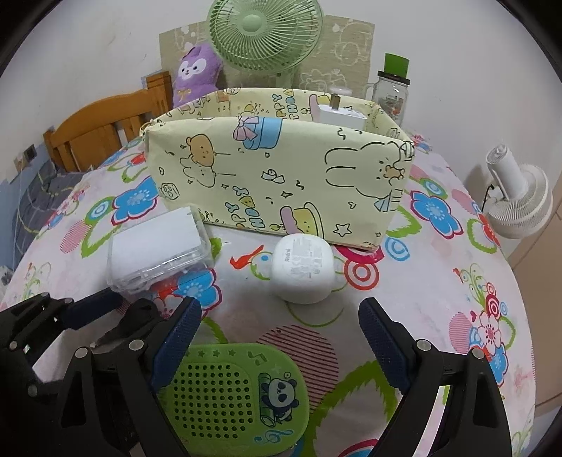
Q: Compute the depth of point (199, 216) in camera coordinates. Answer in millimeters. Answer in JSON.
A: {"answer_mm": 167}
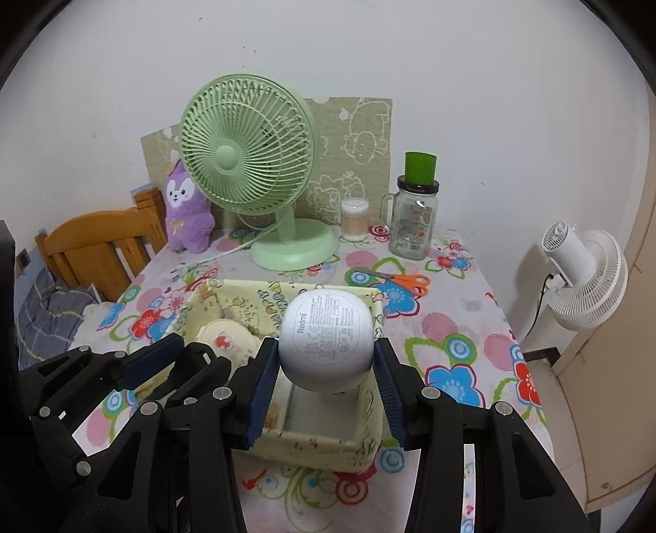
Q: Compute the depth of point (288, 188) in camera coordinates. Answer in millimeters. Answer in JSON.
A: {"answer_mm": 324}
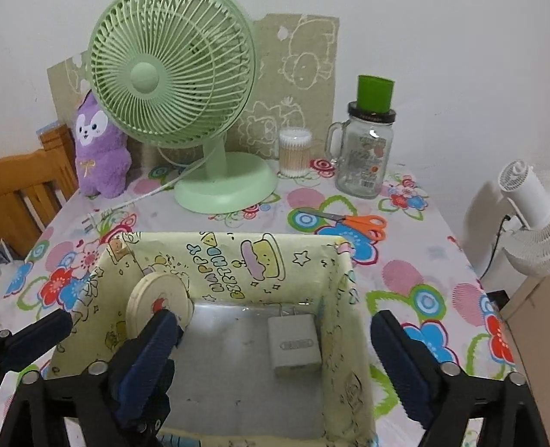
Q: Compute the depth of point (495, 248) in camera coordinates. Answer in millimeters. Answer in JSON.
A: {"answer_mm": 486}
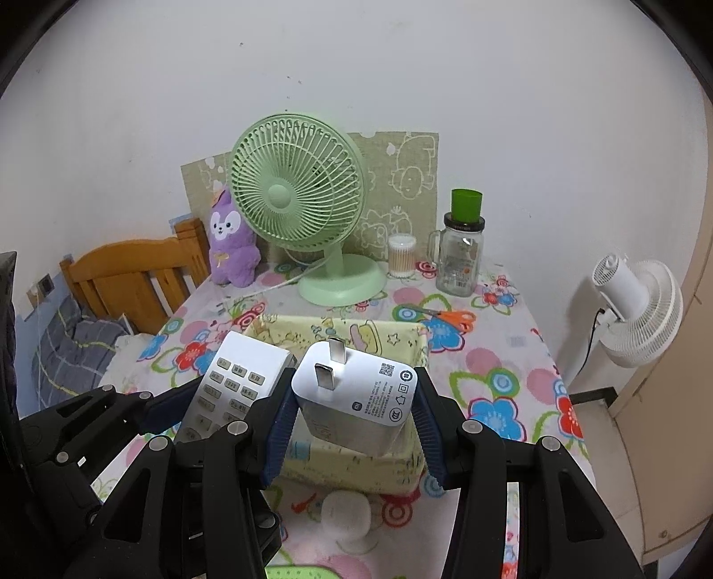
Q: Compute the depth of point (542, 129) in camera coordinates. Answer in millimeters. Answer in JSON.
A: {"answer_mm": 387}
